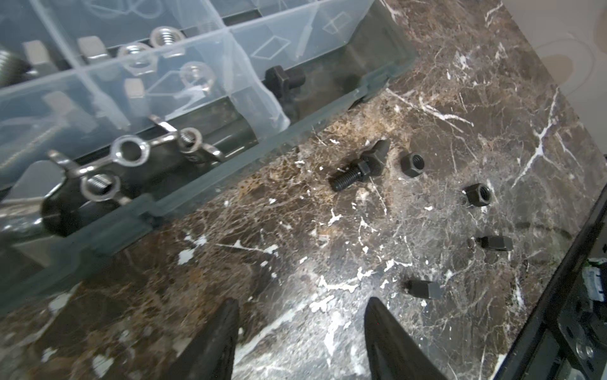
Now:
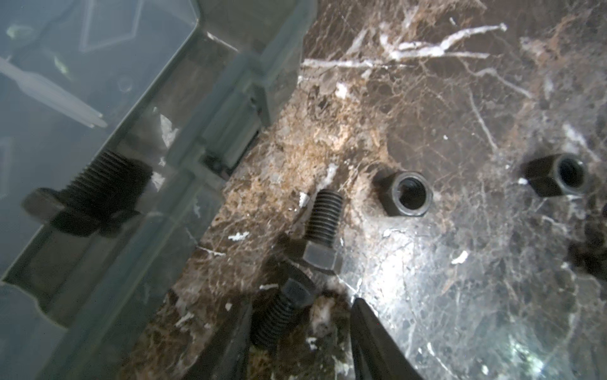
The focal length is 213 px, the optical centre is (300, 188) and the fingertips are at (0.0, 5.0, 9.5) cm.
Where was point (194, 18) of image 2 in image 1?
[346, 40]
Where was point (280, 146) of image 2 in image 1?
[363, 115]
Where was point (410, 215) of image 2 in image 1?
[415, 171]
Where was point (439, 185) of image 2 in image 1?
[427, 172]
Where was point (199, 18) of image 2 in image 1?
[348, 41]
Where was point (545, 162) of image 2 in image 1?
[475, 185]
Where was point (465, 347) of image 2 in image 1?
[420, 247]
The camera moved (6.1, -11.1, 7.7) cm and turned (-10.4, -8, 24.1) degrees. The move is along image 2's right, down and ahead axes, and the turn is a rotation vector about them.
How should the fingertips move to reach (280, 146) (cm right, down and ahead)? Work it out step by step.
Same point in image 1: (363, 115)
Lens distortion: small
Without the rotation = (363, 115) rotated by (10.4, 8, -24.1) degrees = (354, 35)
Shift in y = 35 - 146 = -111 px
Pixels from centre = 35 - 188 = -153 px
Depth = (focal length · move down - pixels from centre · move ahead) / shift = (213 · (-11.1) - (-153) · 7.7) / (-111) = (-2364.3 - (-1178.1)) / (-111) = -1186.2 / (-111) = 10.7 cm
Right of the camera = (x - centre x) · depth / focal length = (280 - 300) · 10.7 / 213 = -1.0 cm
Down from the camera = (y - centre y) · depth / focal length = (146 - 188) · 10.7 / 213 = -2.1 cm
Offset = (right, down, depth) - fingertips = (-1.0, -2.1, 10.7) - (0.0, 5.0, 9.5) = (-1.0, -7.1, 1.2) cm
Between the fingers? no
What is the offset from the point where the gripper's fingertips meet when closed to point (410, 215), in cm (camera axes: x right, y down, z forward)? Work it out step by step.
Same point in image 1: (415, 171)
Lens distortion: small
Without the rotation = (415, 171) rotated by (10.4, 8, -24.1) degrees = (435, 69)
Shift in y = 69 - 215 = -146 px
Pixels from centre = 69 - 188 = -119 px
Depth = (focal length · move down - pixels from centre · move ahead) / shift = (213 · (-11.1) - (-119) · 7.7) / (-146) = (-2364.3 - (-916.3)) / (-146) = -1448 / (-146) = 9.9 cm
Right of the camera = (x - centre x) · depth / focal length = (410 - 300) · 9.9 / 213 = 5.1 cm
Down from the camera = (y - centre y) · depth / focal length = (215 - 188) · 9.9 / 213 = 1.3 cm
Offset = (right, down, depth) - fingertips = (5.1, 1.3, 9.9) - (0.0, 5.0, 9.5) = (5.1, -3.7, 0.4) cm
Between the fingers? no
